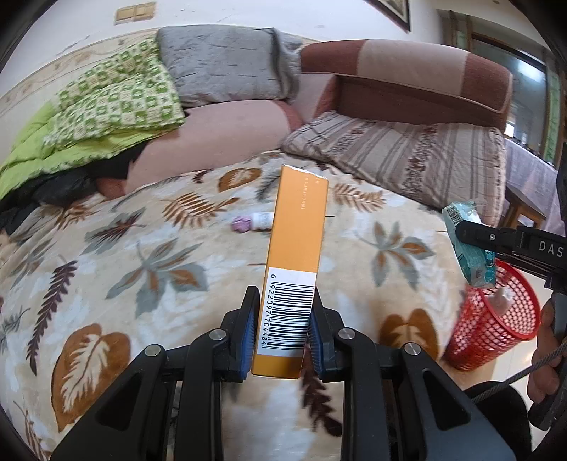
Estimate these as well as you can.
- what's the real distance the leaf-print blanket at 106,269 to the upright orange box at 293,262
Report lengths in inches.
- About 13.0 in
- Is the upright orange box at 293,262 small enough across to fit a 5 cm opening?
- Yes
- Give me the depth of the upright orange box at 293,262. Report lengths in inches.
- About 3.7 in
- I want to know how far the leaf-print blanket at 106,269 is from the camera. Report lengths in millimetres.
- About 259 mm
